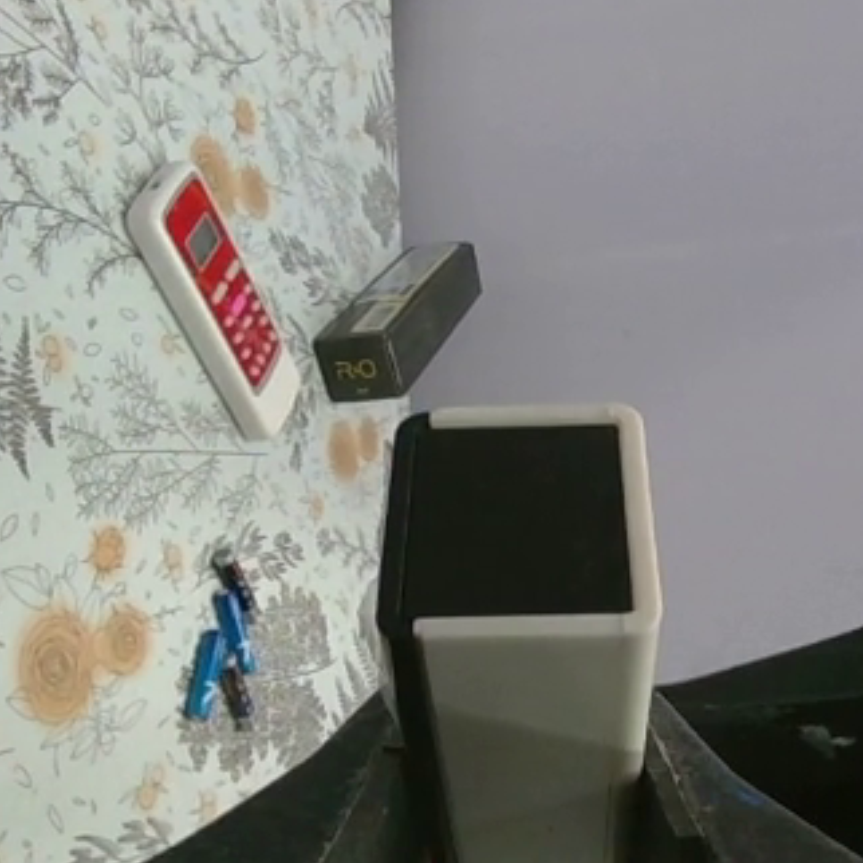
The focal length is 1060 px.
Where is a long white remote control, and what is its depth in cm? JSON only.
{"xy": [175, 221], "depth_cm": 46.2}
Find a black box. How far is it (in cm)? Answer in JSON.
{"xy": [379, 347], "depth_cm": 60.8}
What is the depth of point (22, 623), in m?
0.384
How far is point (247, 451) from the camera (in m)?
0.542
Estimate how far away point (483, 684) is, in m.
0.097
